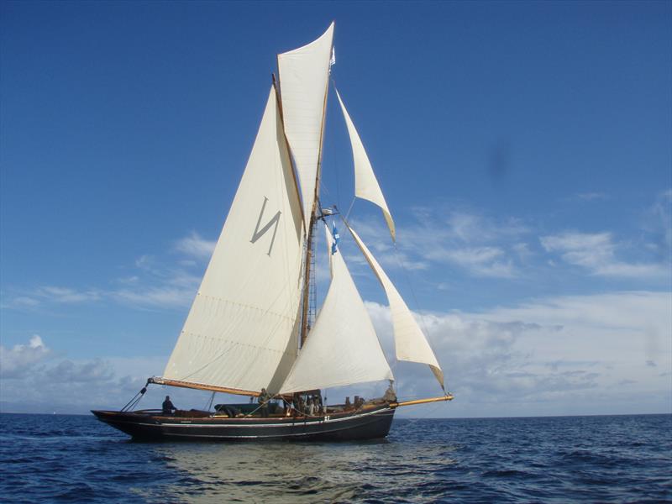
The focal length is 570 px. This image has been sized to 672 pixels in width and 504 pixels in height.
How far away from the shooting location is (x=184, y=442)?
36.2 metres

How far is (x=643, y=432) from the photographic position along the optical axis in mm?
61562

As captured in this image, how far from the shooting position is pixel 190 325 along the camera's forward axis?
37500mm

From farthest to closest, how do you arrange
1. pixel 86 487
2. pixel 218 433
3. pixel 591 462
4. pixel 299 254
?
pixel 299 254, pixel 218 433, pixel 591 462, pixel 86 487

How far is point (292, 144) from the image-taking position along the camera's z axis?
43875 millimetres

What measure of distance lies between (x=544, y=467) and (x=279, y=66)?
1321 inches

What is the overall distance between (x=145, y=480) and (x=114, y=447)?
609 inches

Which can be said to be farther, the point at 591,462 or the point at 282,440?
the point at 282,440

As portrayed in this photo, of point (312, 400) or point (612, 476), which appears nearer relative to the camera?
point (612, 476)

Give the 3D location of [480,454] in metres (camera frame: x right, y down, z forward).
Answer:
(8.86, 12.47, 34.97)

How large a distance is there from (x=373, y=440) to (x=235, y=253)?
16502 mm

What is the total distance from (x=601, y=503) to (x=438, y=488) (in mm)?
5826

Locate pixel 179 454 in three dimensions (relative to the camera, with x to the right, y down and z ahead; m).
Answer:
(-8.38, 10.80, 30.41)

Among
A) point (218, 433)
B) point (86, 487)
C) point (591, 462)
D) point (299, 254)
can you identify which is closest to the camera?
point (86, 487)

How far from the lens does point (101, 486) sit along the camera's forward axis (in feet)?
69.9

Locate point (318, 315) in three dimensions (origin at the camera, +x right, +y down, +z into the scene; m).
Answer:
(-1.13, 4.17, 37.41)

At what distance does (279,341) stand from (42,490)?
2149 cm

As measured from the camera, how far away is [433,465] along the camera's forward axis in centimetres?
2817

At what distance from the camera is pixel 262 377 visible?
40250 millimetres

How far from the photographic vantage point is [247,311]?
130ft

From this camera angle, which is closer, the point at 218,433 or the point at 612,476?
the point at 612,476

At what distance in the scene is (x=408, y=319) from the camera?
41.0 m

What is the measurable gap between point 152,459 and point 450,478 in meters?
14.6
